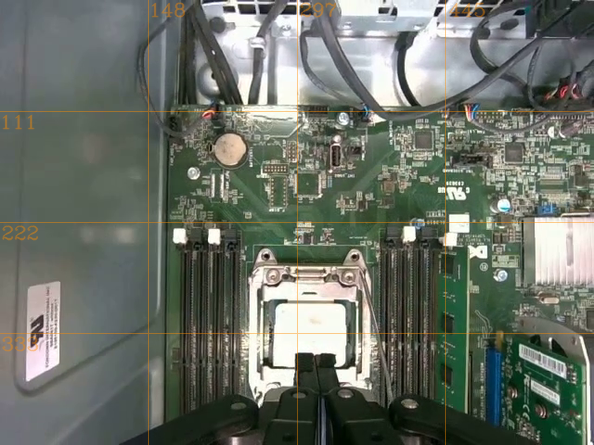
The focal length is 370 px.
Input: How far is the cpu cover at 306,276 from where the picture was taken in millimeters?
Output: 226 millimeters.
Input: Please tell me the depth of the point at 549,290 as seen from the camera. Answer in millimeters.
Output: 231 millimeters.
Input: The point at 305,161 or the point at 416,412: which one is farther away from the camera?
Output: The point at 305,161.
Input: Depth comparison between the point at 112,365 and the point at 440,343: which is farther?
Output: The point at 440,343.
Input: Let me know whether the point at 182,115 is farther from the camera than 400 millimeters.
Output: No.
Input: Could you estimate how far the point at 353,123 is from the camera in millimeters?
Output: 234 millimeters.
